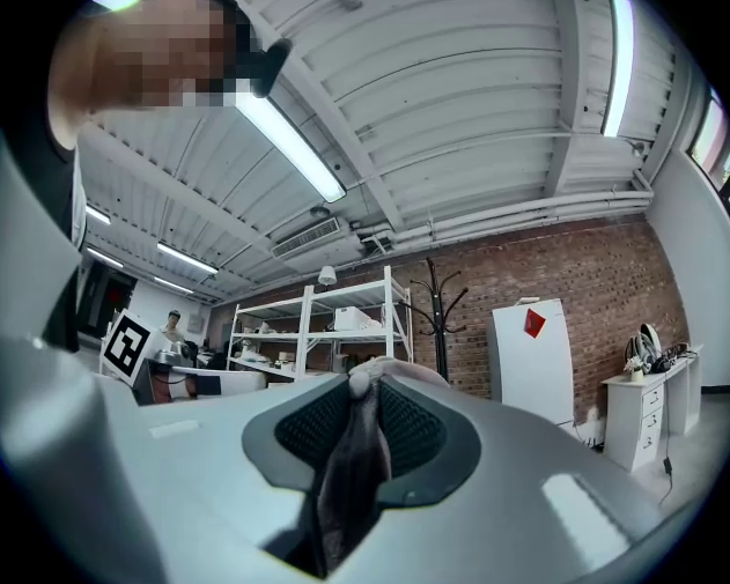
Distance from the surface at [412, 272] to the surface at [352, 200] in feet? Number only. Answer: 3.7
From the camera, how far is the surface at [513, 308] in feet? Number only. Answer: 3.2
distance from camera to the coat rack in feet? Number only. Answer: 2.8
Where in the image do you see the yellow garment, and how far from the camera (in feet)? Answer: not in this picture
